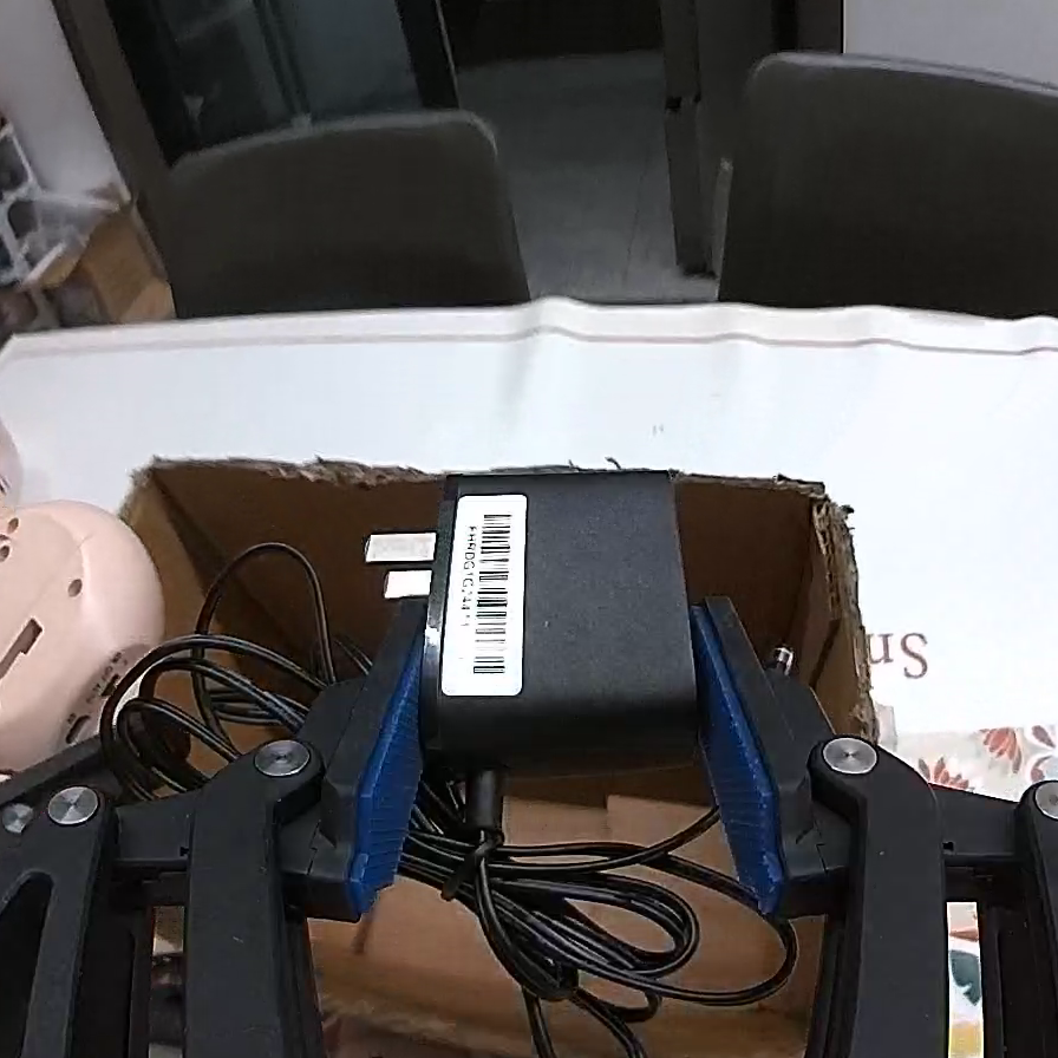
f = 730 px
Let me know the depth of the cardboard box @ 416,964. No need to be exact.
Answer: 22 centimeters
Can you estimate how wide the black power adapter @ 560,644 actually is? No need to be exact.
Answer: 4 centimeters
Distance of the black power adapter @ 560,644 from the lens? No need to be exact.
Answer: 10 centimeters
